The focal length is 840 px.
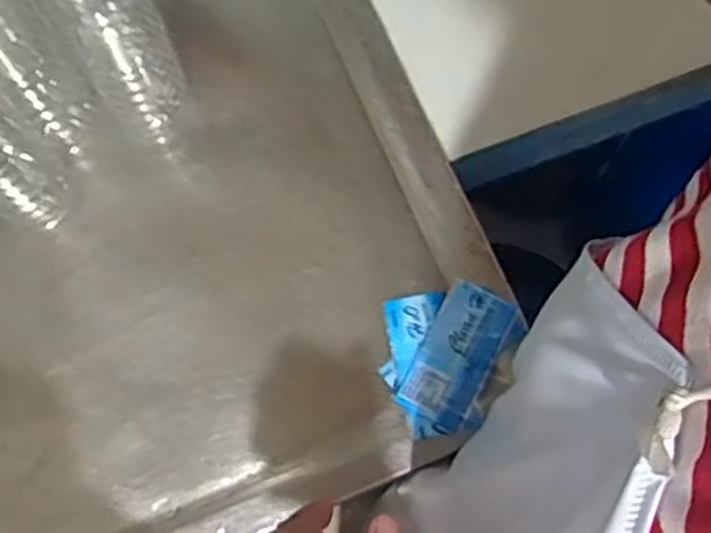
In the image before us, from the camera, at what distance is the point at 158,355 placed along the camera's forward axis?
591 millimetres

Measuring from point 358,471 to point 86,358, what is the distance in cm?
20.7

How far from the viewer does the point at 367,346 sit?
23.10 inches

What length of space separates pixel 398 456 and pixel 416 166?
0.211 m

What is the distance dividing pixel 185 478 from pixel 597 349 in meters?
0.324

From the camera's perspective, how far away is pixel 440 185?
617mm

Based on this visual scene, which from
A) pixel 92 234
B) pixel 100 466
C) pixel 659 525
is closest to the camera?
pixel 659 525

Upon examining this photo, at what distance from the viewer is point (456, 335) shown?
579 millimetres

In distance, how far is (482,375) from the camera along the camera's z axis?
565 millimetres

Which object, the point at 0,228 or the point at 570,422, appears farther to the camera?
the point at 0,228

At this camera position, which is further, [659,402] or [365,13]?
[365,13]

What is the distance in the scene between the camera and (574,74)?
2.295ft

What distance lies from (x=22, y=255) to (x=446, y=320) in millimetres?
312

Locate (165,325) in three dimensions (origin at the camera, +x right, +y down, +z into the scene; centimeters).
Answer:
(-13.6, 4.2, 59.9)

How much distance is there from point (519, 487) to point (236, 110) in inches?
15.08

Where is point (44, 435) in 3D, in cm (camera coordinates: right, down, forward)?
(-21.3, 11.6, 57.4)

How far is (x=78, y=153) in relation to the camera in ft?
2.093

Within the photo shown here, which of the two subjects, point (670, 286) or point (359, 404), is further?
point (359, 404)

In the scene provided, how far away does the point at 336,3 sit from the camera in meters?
0.660

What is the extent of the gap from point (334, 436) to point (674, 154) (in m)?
0.621

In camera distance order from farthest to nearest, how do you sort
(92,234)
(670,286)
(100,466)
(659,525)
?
(92,234), (100,466), (670,286), (659,525)

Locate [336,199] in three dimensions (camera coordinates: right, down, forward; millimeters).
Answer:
(-14, -49, 617)

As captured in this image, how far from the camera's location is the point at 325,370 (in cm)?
58.4
